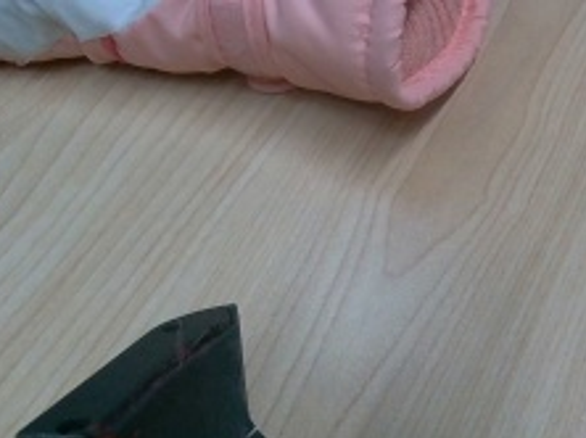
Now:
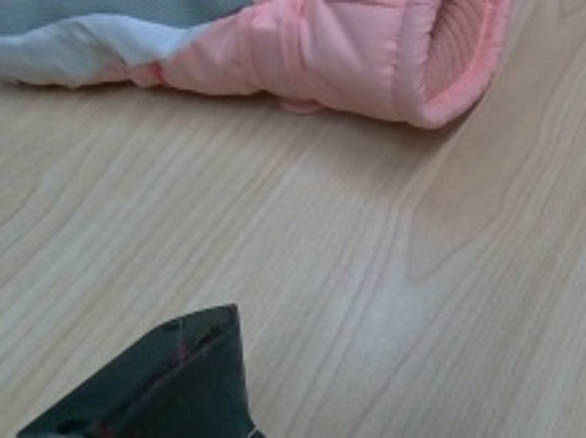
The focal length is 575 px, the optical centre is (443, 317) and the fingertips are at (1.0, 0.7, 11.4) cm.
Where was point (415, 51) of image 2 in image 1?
[390, 24]
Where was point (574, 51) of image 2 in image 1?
[564, 24]
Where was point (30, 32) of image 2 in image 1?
out of view
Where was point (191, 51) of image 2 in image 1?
[147, 24]
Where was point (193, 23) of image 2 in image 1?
out of view
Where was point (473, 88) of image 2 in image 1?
[456, 65]
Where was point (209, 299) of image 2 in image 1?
[172, 298]
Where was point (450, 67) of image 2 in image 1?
[429, 42]
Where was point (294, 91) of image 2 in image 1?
[260, 68]
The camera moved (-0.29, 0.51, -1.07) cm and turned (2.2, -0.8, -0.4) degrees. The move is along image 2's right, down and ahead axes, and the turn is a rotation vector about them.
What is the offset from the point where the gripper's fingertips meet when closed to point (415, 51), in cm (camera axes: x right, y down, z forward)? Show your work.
Match in image 1: (390, 24)
Lens distortion: small
With the camera's turn undone = (390, 24) rotated by (-2.2, 0.8, 0.4) degrees = (401, 51)
Parallax in x = 401 - 415 = -14 px
Pixels from centre = 401 - 443 = -42 px
Depth = (focal length · move right - pixels from centre · move ahead) / parallax = (575 · (-0.29) - (-42) · (-1.07)) / (-14) = (-166.75 - 44.94) / (-14) = -211.69 / (-14) = 15.1 cm
Right of the camera = (x - centre x) · depth / focal length = (415 - 443) · 15.1 / 575 = -0.7 cm
Down from the camera = (y - centre y) · depth / focal length = (51 - 317) · 15.1 / 575 = -7.0 cm
From the fingertips = (right, down, depth) - fingertips = (-0.7, -7.0, 15.1) - (1.0, 0.7, 11.4) = (-1.7, -7.7, 3.7) cm
Would the fingertips close on that exact spot? no
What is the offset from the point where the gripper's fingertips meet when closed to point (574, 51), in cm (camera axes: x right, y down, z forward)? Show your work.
Match in image 1: (564, 24)
Lens distortion: small
With the camera's turn undone = (564, 24) rotated by (-2.2, 0.8, 0.4) degrees = (572, 51)
Parallax in x = 572 - 574 = -2 px, too small to triangulate
Depth by eye ≈ 20.0 cm
Right of the camera = (x - centre x) · depth / focal length = (574 - 443) · 20.0 / 575 = 4.6 cm
Down from the camera = (y - centre y) · depth / focal length = (51 - 317) · 20.0 / 575 = -9.3 cm
From the fingertips = (right, down, depth) - fingertips = (4.6, -9.3, 20.0) - (1.0, 0.7, 11.4) = (3.6, -10.0, 8.6) cm
Would the fingertips close on that exact spot? no
